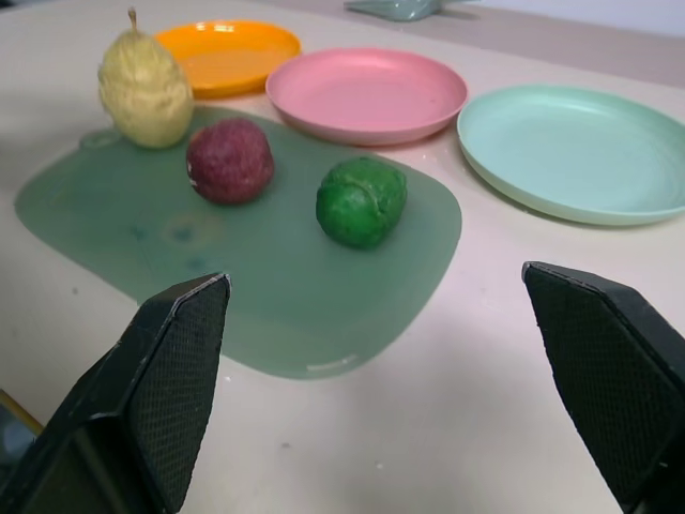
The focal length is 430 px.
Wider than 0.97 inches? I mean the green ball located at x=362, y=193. yes
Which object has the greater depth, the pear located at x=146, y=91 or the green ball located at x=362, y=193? the pear
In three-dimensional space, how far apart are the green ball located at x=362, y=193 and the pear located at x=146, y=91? Just about 18.9 centimetres.
